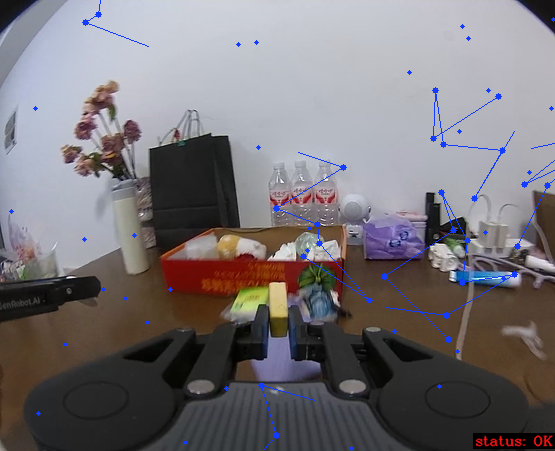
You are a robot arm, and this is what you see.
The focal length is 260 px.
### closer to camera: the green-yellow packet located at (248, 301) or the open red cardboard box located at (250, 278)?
The green-yellow packet.

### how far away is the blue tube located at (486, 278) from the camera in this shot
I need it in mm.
Around 357 millimetres.

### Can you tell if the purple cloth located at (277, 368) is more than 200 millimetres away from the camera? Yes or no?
Yes.

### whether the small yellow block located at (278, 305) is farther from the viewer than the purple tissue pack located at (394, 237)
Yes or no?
No.

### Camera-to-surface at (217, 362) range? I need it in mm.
Around 68 millimetres.

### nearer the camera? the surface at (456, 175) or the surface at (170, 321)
The surface at (170, 321).

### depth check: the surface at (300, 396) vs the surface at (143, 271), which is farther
The surface at (143, 271).

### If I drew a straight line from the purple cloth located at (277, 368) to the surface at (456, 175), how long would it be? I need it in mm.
Around 706 millimetres.

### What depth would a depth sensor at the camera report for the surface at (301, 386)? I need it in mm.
Around 57 millimetres.

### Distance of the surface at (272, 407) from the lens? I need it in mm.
Around 49 millimetres.

